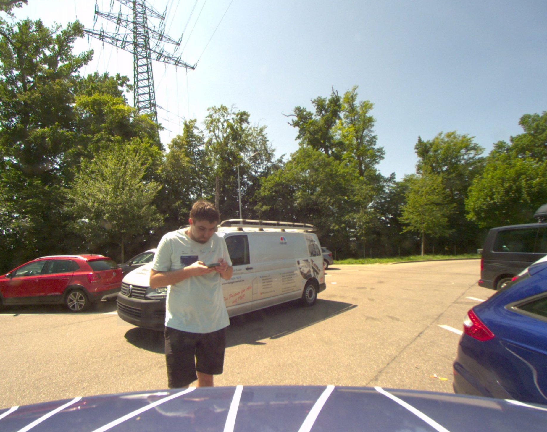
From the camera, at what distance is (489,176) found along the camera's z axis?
99.0 feet

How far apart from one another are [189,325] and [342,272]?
16015 millimetres

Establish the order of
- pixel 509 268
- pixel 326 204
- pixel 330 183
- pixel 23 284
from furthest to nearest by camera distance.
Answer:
pixel 330 183, pixel 326 204, pixel 509 268, pixel 23 284

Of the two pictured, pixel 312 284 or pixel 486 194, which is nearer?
pixel 312 284

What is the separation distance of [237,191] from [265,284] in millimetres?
24760

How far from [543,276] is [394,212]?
112 feet

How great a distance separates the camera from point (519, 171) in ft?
91.7

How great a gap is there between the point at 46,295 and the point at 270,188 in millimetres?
22770

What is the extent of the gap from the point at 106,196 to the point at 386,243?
32.5 m

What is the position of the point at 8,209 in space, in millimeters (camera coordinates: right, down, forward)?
(-20911, -642, 18967)

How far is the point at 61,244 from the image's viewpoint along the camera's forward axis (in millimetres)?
19066

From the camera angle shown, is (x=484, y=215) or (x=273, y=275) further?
(x=484, y=215)

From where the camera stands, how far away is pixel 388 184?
1654 inches

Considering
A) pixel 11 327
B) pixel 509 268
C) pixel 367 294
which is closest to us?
pixel 11 327

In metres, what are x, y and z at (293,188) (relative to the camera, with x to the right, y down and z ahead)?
(1.93, -2.95, 31.14)

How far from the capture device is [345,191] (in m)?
31.6

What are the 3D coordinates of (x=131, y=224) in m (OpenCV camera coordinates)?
(-8.26, 0.47, 14.75)

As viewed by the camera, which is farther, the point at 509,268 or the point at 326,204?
the point at 326,204

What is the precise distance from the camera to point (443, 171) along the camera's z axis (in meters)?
42.1

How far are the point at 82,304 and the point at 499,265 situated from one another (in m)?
10.4

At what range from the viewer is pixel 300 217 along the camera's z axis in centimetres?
2858

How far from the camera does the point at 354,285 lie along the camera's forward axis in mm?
11143

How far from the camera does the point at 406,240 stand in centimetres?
3656
